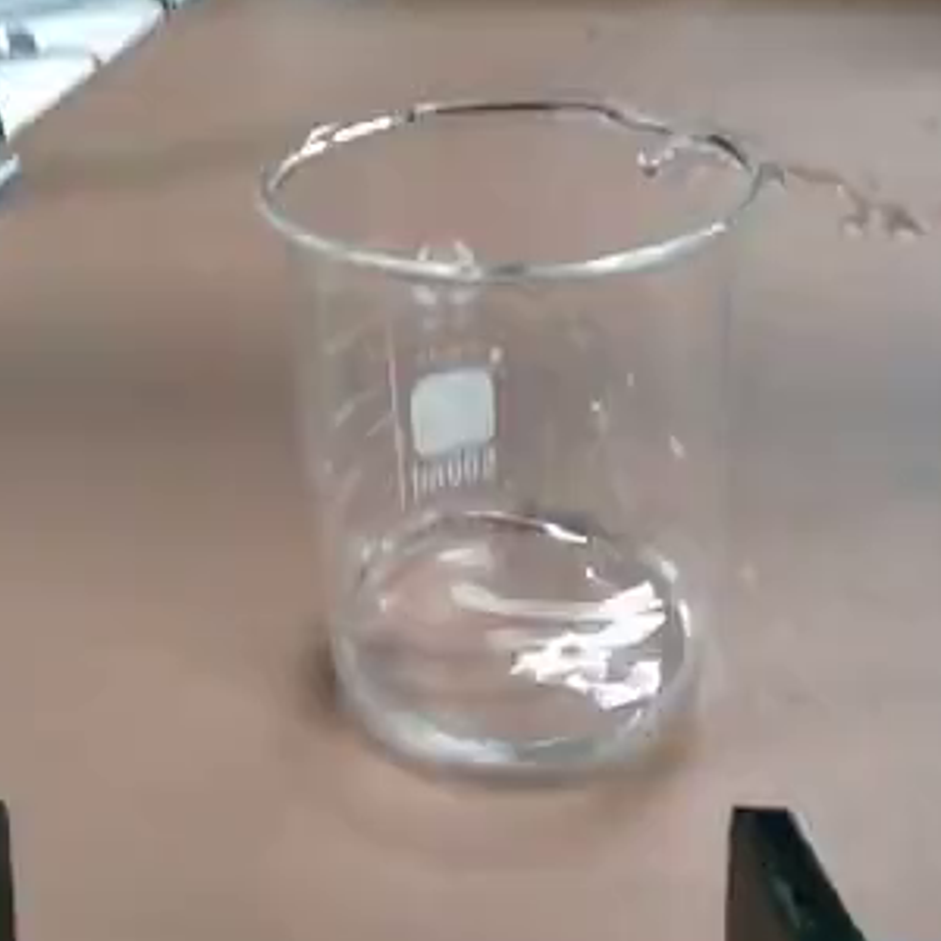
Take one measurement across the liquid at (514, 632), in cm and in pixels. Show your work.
Physical size: about 6.1 cm
Edge pixels: (514, 515), (514, 770)
Size in pixels = 770 - 515 = 255 px
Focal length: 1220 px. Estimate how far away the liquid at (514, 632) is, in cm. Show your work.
Depth = focal length * physical size / size in pixels = 1220 * 6.1 / 255 = 29.2 cm
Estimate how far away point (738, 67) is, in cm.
71.9
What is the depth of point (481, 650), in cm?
28.6
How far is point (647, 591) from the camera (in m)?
0.30
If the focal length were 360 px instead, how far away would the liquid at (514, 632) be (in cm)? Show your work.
Depth = focal length * physical size / size in pixels = 360 * 6.1 / 255 = 8.6 cm
